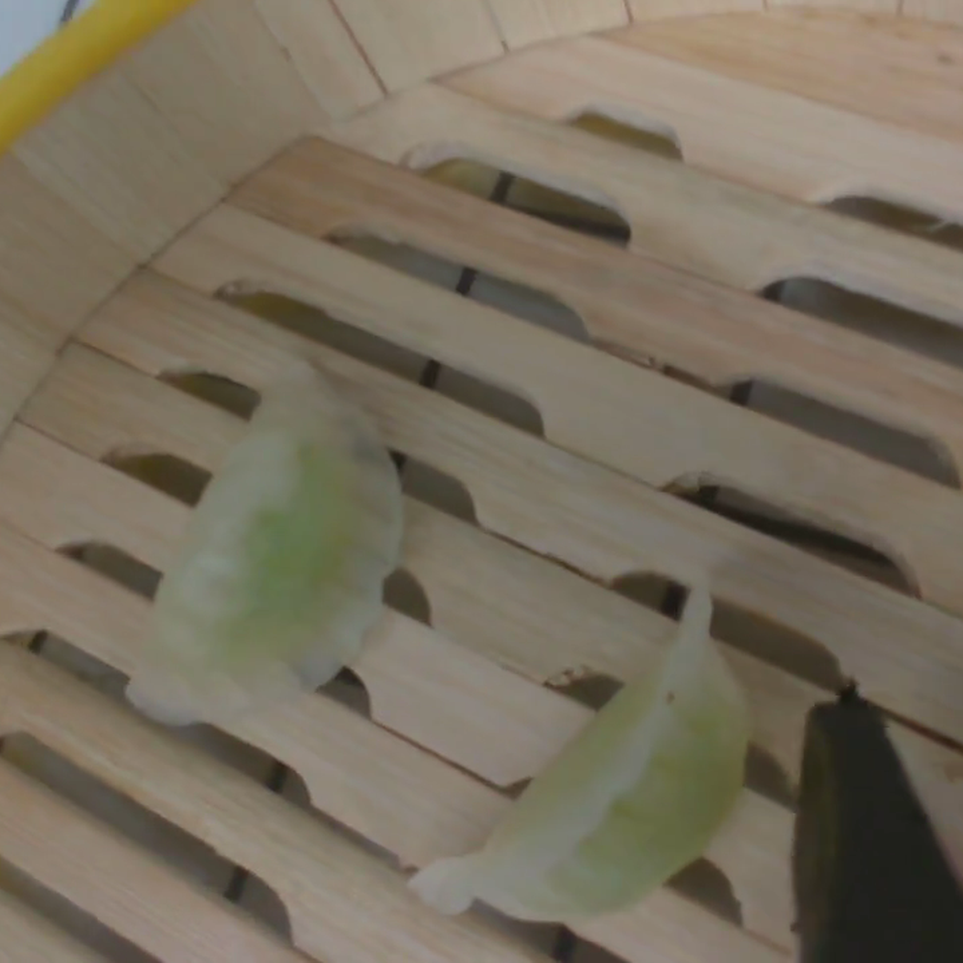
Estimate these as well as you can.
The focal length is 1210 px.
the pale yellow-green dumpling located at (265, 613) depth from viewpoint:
14.9 cm.
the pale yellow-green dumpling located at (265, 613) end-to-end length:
4.5 cm.
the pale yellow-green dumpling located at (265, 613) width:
2.6 cm.
